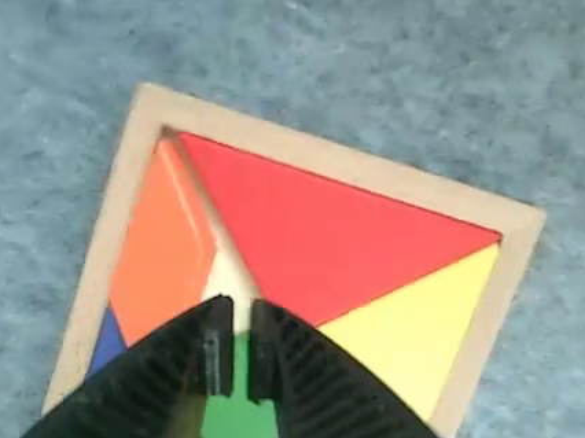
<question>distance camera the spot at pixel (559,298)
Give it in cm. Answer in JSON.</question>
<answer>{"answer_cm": 19.2}</answer>
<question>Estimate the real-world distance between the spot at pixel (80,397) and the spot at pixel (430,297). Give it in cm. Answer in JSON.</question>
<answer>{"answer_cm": 11.4}</answer>
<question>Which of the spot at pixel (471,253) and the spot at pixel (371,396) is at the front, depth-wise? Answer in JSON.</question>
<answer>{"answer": "spot at pixel (371,396)"}</answer>
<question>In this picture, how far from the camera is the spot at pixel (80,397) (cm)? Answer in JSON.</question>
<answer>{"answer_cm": 9.3}</answer>
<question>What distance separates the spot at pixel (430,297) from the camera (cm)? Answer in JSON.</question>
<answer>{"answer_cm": 18.2}</answer>
